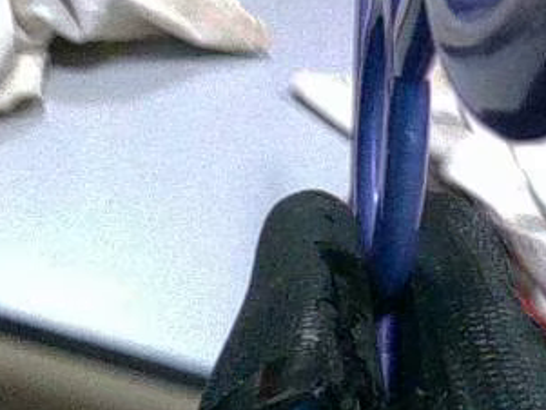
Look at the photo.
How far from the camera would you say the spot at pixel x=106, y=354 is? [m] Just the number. 0.29
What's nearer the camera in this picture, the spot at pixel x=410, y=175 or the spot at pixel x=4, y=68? spot at pixel x=410, y=175
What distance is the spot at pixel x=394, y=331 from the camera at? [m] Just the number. 0.08
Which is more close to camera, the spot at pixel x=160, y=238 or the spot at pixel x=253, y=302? spot at pixel x=253, y=302
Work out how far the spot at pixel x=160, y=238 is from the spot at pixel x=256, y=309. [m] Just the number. 0.29
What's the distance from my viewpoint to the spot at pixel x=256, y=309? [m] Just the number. 0.07
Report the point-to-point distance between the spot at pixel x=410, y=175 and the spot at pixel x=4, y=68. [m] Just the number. 0.42
